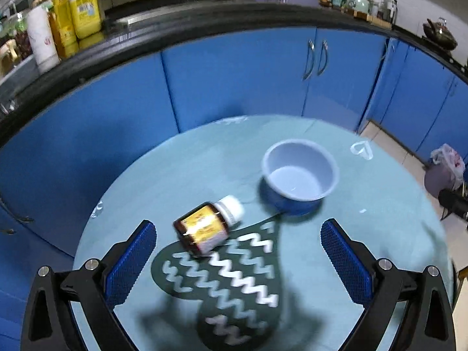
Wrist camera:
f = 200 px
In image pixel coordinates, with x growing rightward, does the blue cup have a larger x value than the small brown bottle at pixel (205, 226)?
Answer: yes
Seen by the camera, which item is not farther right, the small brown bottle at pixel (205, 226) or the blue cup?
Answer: the small brown bottle
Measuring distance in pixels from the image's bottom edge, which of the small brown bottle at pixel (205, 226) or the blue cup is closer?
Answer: the small brown bottle
